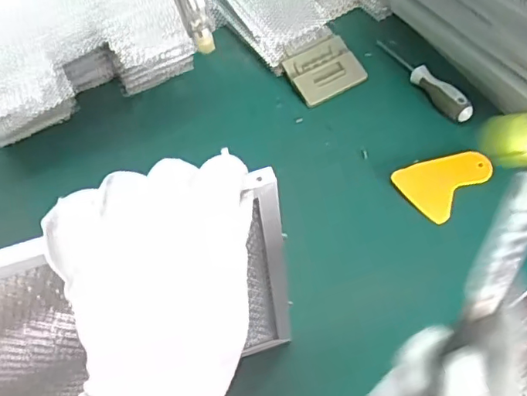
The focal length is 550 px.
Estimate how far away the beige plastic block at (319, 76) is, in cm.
66.6
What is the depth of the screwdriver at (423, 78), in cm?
64.9
